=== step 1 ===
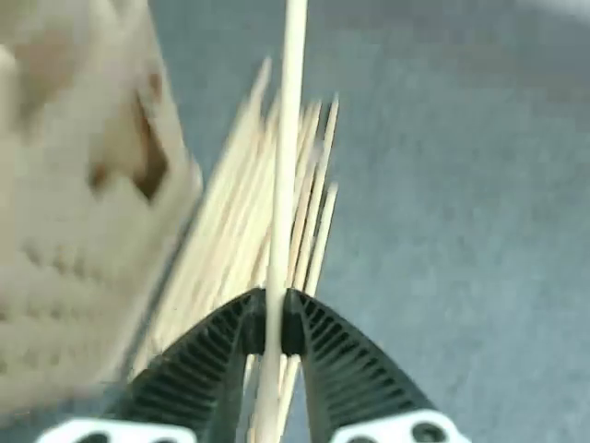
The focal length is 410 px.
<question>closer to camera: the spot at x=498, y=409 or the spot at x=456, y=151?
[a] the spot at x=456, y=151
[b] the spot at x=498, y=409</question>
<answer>b</answer>
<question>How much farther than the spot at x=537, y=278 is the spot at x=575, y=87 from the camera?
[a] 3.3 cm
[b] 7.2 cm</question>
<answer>b</answer>
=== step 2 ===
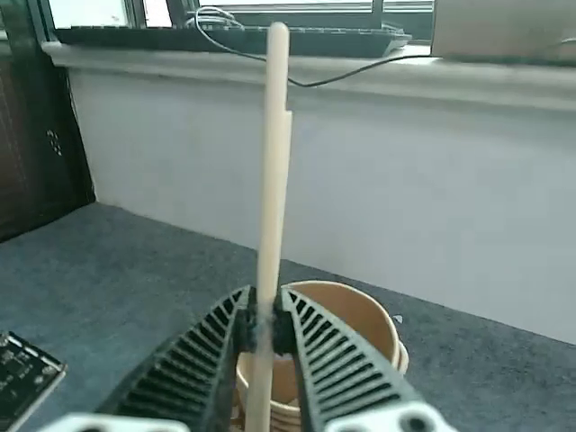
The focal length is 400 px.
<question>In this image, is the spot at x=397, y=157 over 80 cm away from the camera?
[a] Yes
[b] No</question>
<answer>b</answer>
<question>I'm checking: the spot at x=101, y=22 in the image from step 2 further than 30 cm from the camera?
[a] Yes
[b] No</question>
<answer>a</answer>
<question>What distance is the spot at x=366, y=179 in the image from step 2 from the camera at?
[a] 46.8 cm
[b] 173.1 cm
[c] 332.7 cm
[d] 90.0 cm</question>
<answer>a</answer>
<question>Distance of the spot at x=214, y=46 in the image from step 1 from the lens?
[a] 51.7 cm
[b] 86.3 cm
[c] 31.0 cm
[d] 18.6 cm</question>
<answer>c</answer>
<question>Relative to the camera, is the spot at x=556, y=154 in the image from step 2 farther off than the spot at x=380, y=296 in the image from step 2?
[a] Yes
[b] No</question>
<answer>b</answer>
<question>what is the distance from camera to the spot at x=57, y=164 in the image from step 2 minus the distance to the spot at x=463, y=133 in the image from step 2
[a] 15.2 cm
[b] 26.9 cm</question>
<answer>b</answer>
